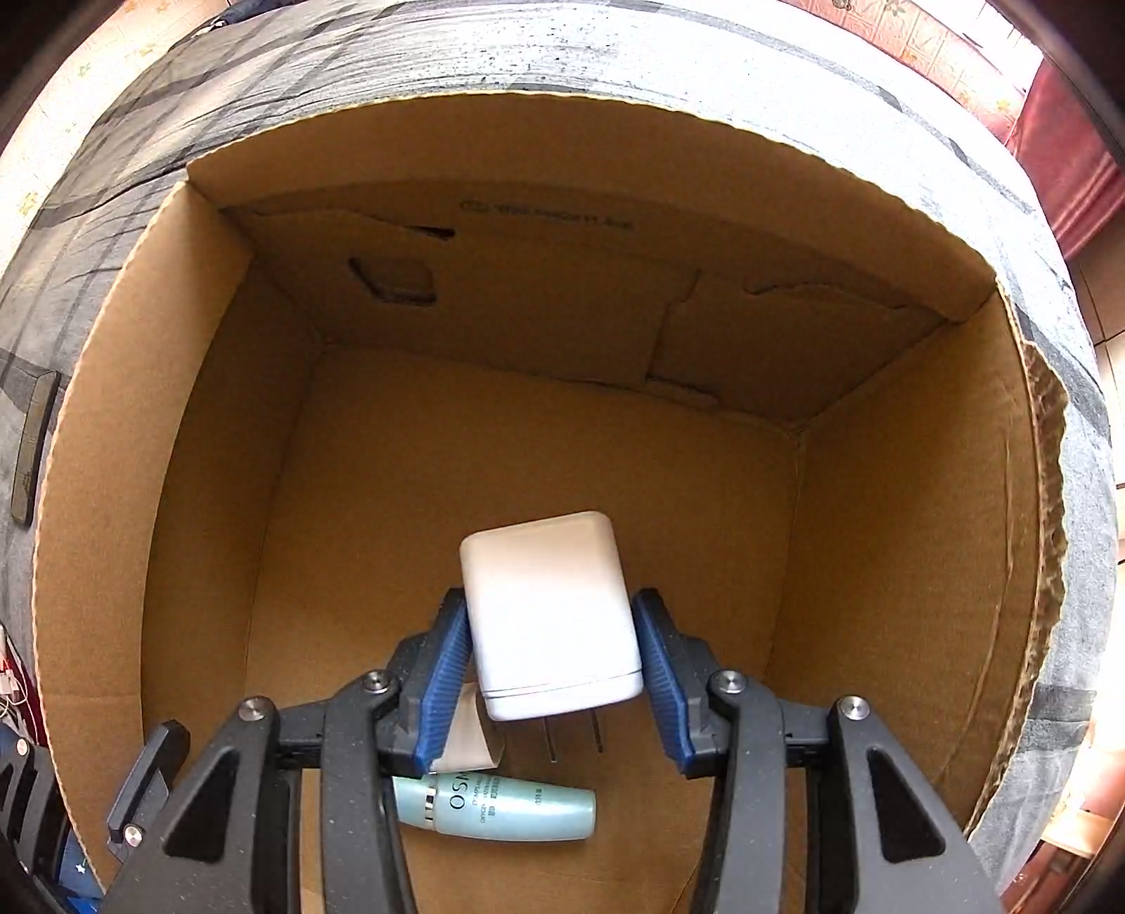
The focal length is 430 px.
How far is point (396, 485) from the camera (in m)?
0.157
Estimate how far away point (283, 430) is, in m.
0.154
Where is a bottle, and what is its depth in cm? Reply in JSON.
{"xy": [470, 804], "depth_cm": 11.3}
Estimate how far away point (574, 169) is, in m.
0.071
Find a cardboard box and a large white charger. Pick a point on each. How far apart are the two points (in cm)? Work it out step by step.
Cardboard box: at (392, 331), depth ≈ 15.1 cm
Large white charger: at (545, 585), depth ≈ 10.5 cm
Gap across the image ≈ 10.3 cm
Depth gap = 15.1 - 10.5 = 4.6 cm
Distance = √(gap across the image² + depth gap²) = √(10.3² + 4.6²) = 11.3 cm
